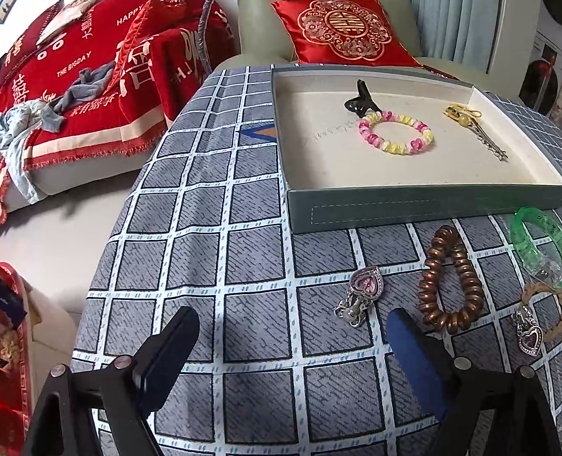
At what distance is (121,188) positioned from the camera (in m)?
1.052

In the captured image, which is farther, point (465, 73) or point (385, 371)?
point (465, 73)

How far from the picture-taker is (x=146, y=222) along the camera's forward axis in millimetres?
167

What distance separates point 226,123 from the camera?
24.3 centimetres

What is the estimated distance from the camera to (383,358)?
10.2 cm

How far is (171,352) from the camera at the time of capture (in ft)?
0.259

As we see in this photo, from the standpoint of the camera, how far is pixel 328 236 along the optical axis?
14.7 centimetres

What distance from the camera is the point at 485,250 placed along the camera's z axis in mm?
131

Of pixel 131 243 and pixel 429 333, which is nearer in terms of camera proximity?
pixel 429 333

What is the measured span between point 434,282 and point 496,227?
9.1cm

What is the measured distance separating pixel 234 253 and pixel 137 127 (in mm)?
741

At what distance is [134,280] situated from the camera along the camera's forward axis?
5.53 inches

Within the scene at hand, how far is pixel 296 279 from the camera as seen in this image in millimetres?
133

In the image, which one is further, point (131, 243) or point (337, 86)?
point (337, 86)

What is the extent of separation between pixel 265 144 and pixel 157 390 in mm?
195

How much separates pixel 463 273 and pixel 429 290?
0.089 ft

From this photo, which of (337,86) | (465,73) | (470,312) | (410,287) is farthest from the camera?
(465,73)

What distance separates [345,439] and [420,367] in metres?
0.052

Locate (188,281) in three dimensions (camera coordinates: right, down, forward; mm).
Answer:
(-53, 30, 136)

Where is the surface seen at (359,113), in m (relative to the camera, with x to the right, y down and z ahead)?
(0.074, -0.111, 0.221)

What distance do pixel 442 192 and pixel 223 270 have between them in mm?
134

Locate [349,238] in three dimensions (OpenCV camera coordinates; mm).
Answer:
(40, 6, 146)

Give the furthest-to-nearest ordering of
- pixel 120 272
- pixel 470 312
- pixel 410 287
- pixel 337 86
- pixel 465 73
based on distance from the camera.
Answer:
pixel 465 73, pixel 337 86, pixel 120 272, pixel 410 287, pixel 470 312
